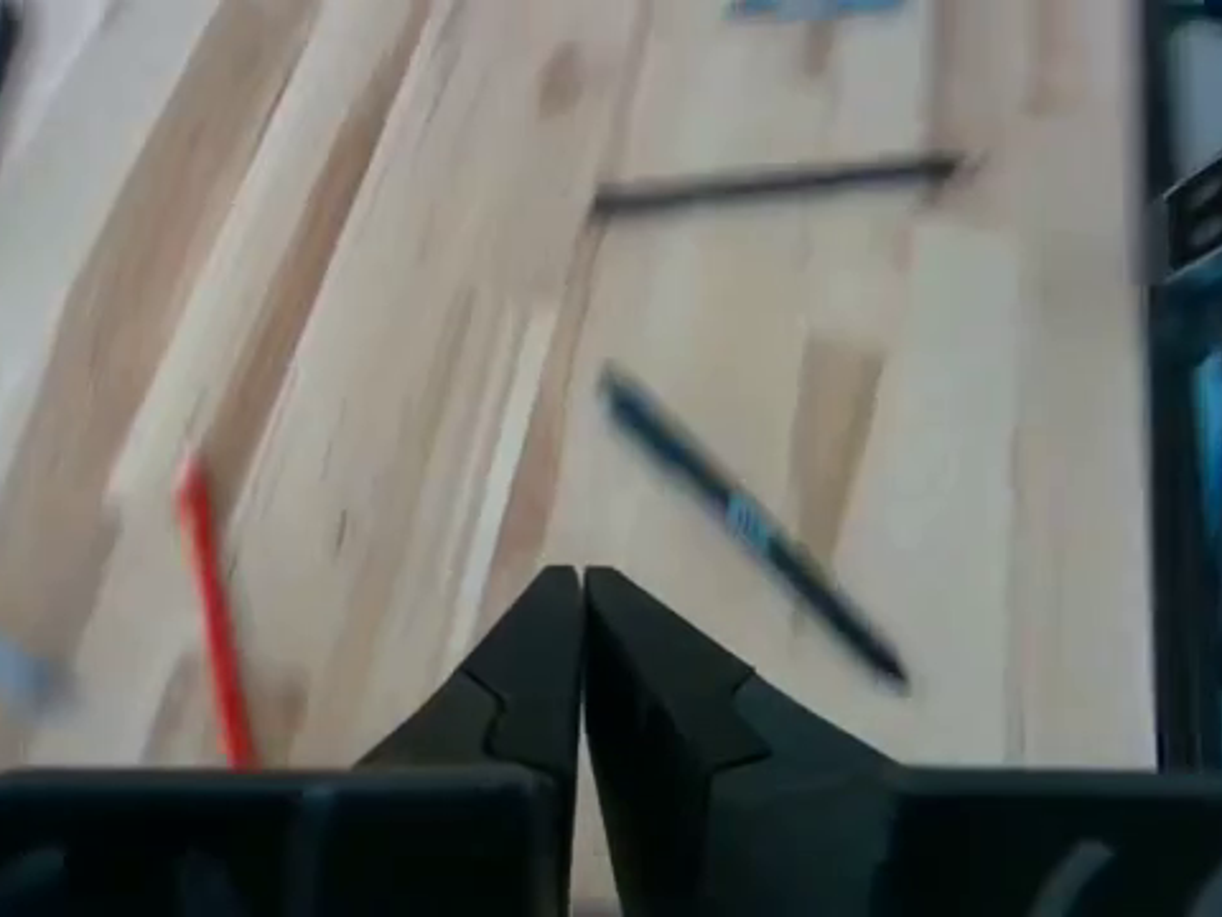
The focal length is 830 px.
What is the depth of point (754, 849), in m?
0.052
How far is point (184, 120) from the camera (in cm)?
33.0
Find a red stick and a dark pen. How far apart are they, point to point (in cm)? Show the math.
Red stick: pixel (215, 625), depth ≈ 25.9 cm
Dark pen: pixel (747, 520), depth ≈ 28.3 cm
Difference in the image plane ≈ 17.7 cm
Depth difference = 28.3 − 25.9 = 2.4 cm
Distance = √(difference in the image plane² + depth difference²) = √(17.7² + 2.4²) = 17.9 cm
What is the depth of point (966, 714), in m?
0.266
